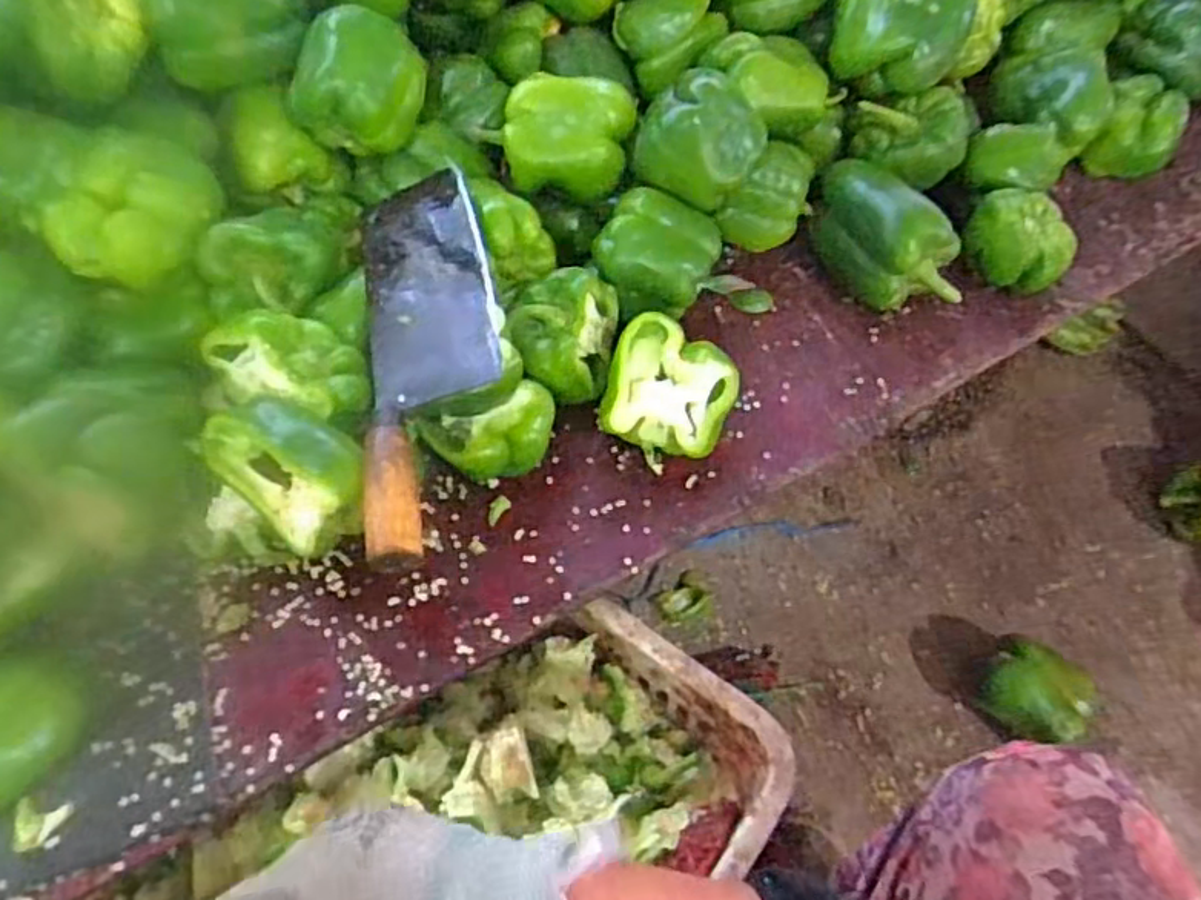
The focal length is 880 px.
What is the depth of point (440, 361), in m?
0.541
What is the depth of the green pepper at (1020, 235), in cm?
71.1
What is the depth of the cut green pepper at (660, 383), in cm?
60.6
